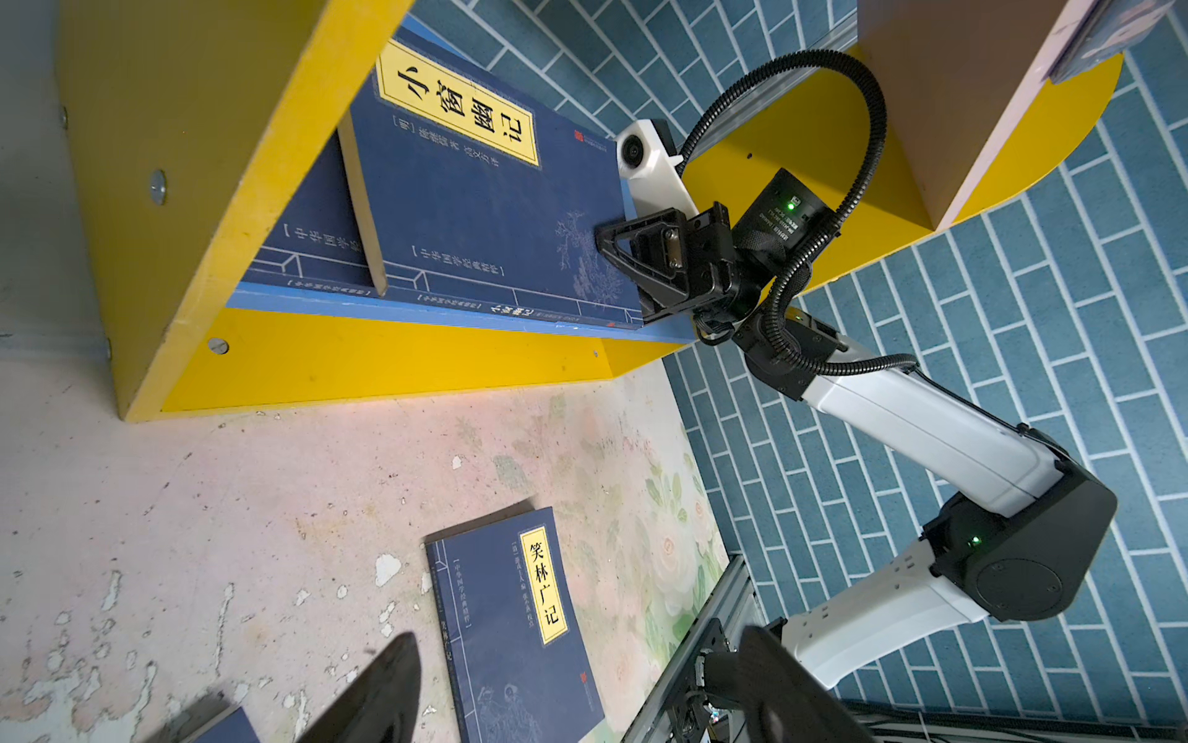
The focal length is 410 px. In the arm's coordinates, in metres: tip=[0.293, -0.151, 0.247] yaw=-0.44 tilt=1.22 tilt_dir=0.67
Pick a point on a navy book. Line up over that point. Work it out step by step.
Navy book: pixel (521, 679)
Going straight down, the gripper lands at: (235, 667)
Error right in the image ≈ 0.202 m
Error up in the image ≈ -0.009 m
Image right, in the arm's axes = (cos(yaw), sin(yaw)) = (cos(-0.44), sin(-0.44)) = (0.905, -0.426)
Image up, in the arm's axes = (-sin(yaw), cos(yaw)) = (0.426, 0.905)
Move = error right × image right + error up × image up = 0.202 × (0.905, -0.426) + (-0.009) × (0.426, 0.905) = (0.179, -0.094) m
Target = tip + move = (0.293, -0.151) + (0.179, -0.094) = (0.472, -0.245) m
Distance to move = √(0.179² + (-0.094)²) = 0.202 m
Lined up before the move (within 0.02 m)? 0.202 ≥ 0.02, so no
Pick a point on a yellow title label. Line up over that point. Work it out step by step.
Yellow title label: pixel (418, 86)
Going straight down, the gripper lands at: (235, 667)
Error right in the image ≈ -0.053 m, after correcting for the viewing angle (in raw pixels, the point is right of the landing spot)
Error up in the image ≈ 0.224 m
Image right, in the arm's axes = (cos(yaw), sin(yaw)) = (cos(-0.44), sin(-0.44)) = (0.905, -0.426)
Image up, in the arm's axes = (-sin(yaw), cos(yaw)) = (0.426, 0.905)
Move = error right × image right + error up × image up = -0.053 × (0.905, -0.426) + 0.224 × (0.426, 0.905) = (0.047, 0.225) m
Target = tip + move = (0.293, -0.151) + (0.047, 0.225) = (0.340, 0.074) m
Distance to move = √(0.047² + 0.225²) = 0.230 m
Lined up before the move (within 0.02 m)? 0.230 ≥ 0.02, so no
